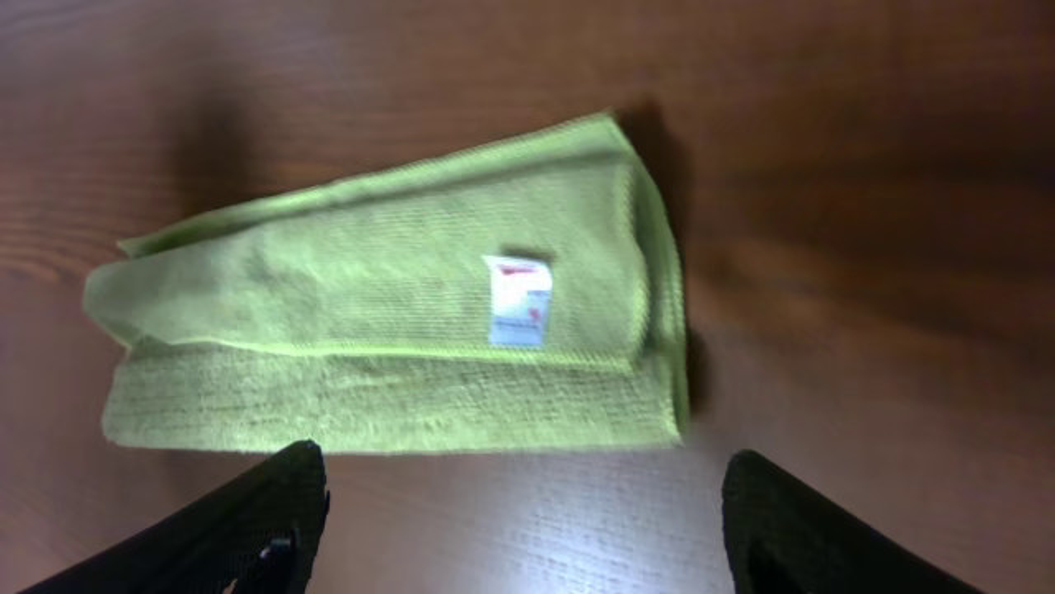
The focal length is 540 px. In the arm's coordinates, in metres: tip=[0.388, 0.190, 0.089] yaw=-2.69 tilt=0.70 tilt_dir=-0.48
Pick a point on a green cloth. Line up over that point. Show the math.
Green cloth: at (294, 311)
Spot straight below the gripper: (640, 433)
Error right in the image: about -0.153 m
Error up in the image: about 0.043 m
Image right, in the arm's axes = (cos(yaw), sin(yaw)) = (cos(-2.69), sin(-2.69)) = (-0.900, -0.436)
Image up, in the arm's axes = (-sin(yaw), cos(yaw)) = (0.436, -0.900)
Move = error right * image right + error up * image up = -0.153 * (-0.900, -0.436) + 0.043 * (0.436, -0.900) = (0.156, 0.028) m
Target = tip + move = (0.388, 0.190) + (0.156, 0.028) = (0.544, 0.218) m
Distance to move = sqrt(0.156^2 + 0.028^2) = 0.158 m
Lined up already (within 0.02 m)? 0.158 >= 0.02, so no
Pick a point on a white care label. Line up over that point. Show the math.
White care label: at (521, 279)
Spot straight below the gripper: (640, 433)
Error right in the image: about -0.042 m
Error up in the image: about 0.051 m
Image right, in the arm's axes = (cos(yaw), sin(yaw)) = (cos(-2.69), sin(-2.69)) = (-0.900, -0.436)
Image up, in the arm's axes = (-sin(yaw), cos(yaw)) = (0.436, -0.900)
Move = error right * image right + error up * image up = -0.042 * (-0.900, -0.436) + 0.051 * (0.436, -0.900) = (0.060, -0.028) m
Target = tip + move = (0.388, 0.190) + (0.060, -0.028) = (0.448, 0.162) m
Distance to move = sqrt(0.060^2 + (-0.028)^2) = 0.066 m
Lined up already (within 0.02 m)? 0.066 >= 0.02, so no
